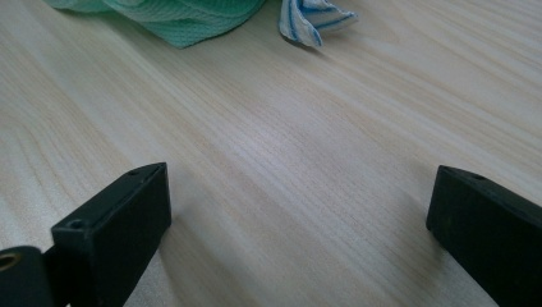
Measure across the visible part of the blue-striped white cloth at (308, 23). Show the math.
Actual span ≈ 3.6 cm
Edges: (279, 23), (350, 23)
Apparent span = 350 − 279 = 71 px
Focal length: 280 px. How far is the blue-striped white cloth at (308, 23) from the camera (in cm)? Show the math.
Distance from the camera = focal length × actual span ÷ apparent span = 280 × 3.6 ÷ 71 = 14.2 cm
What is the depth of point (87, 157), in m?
0.111
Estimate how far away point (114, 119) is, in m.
0.119
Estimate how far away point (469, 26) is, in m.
0.146
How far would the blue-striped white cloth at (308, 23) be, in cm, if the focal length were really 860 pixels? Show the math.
Distance from the camera = focal length × actual span ÷ apparent span = 860 × 3.6 ÷ 71 = 43.6 cm
